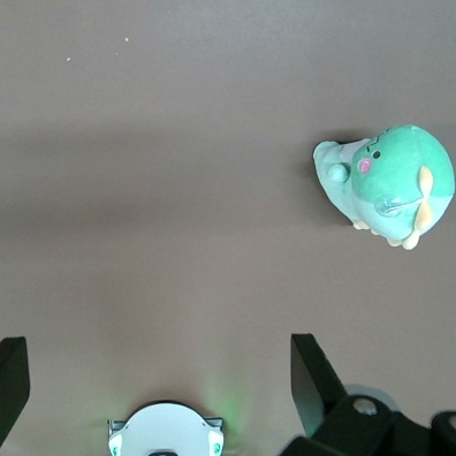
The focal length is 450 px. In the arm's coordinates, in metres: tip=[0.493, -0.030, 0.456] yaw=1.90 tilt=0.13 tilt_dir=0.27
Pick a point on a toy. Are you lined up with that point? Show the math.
Toy: pixel (389, 182)
Spot straight below the gripper: (179, 142)
Error right in the picture ≈ 0.218 m
Error up in the picture ≈ -0.018 m
Picture right, in the arm's axes = (cos(yaw), sin(yaw)) = (cos(1.90), sin(1.90)) = (-0.323, 0.946)
Picture up, in the arm's axes = (-sin(yaw), cos(yaw)) = (-0.946, -0.323)
Move = error right × picture right + error up × picture up = 0.218 × (-0.323, 0.946) + (-0.018) × (-0.946, -0.323) = (-0.053, 0.212) m
New position = tip + move = (0.493, -0.030) + (-0.053, 0.212) = (0.440, 0.182) m
Length of the move = √((-0.053)² + 0.212²) = 0.219 m
Lined up (within 0.02 m)? 0.219 ≥ 0.02, so no
